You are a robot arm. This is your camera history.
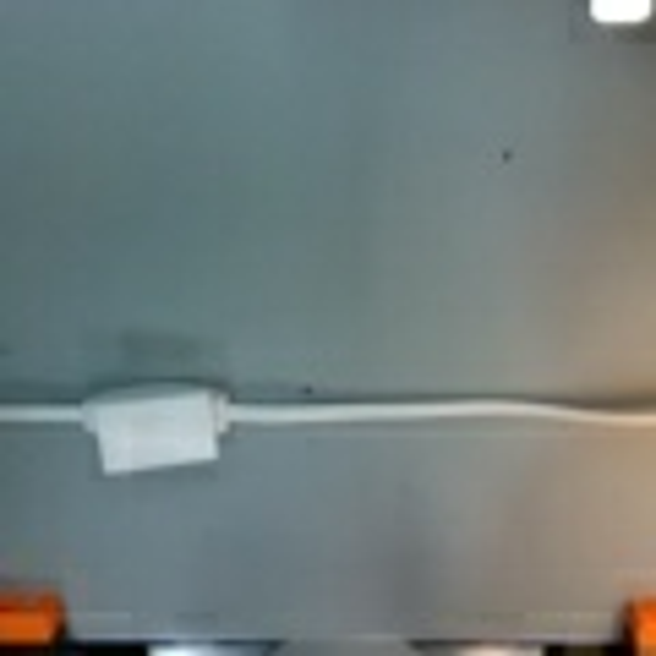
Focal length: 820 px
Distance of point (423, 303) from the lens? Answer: ~33.2 centimeters
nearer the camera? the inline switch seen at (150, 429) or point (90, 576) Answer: the inline switch seen at (150, 429)
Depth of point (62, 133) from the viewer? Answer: ~31.2 centimeters
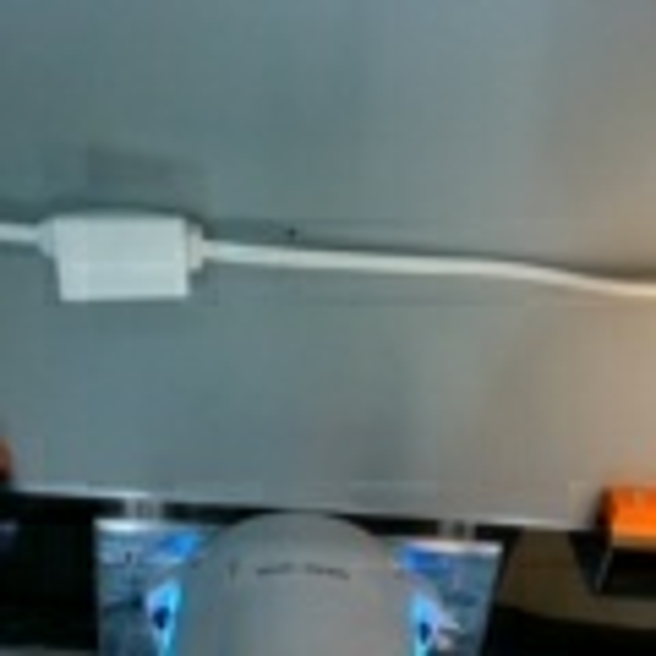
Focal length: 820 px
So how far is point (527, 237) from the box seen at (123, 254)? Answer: ~14.9 centimeters
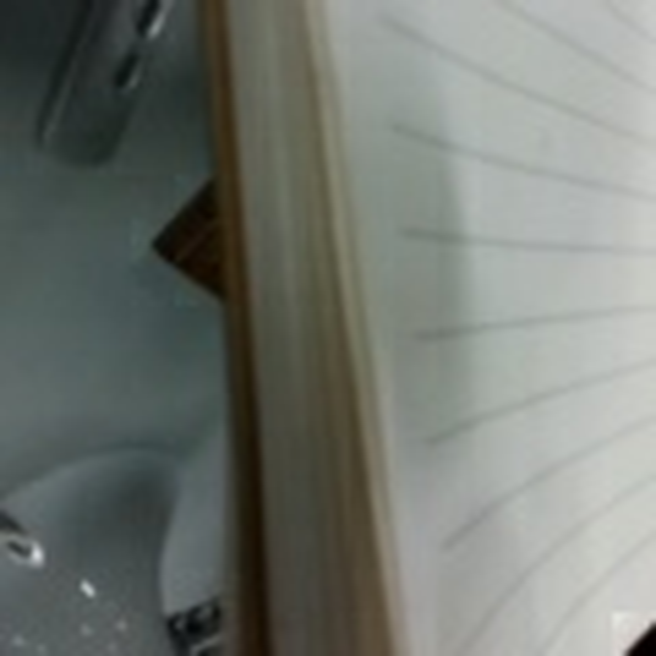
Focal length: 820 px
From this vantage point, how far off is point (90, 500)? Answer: ~32.7 centimeters
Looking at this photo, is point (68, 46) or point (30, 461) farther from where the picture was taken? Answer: point (30, 461)
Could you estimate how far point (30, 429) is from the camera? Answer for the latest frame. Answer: ~28.8 centimeters
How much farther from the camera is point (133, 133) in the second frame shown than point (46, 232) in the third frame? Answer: 5.4 centimeters
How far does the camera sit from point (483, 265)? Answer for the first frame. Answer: ~32.6 centimeters
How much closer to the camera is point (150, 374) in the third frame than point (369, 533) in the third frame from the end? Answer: 5.3 centimeters
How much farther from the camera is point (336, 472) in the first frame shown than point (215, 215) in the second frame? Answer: 5.0 centimeters
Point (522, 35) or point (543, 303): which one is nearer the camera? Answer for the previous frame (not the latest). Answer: point (522, 35)
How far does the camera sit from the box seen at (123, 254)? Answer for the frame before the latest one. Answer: ~29.3 centimeters
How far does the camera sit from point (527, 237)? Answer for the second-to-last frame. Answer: ~31.5 centimeters
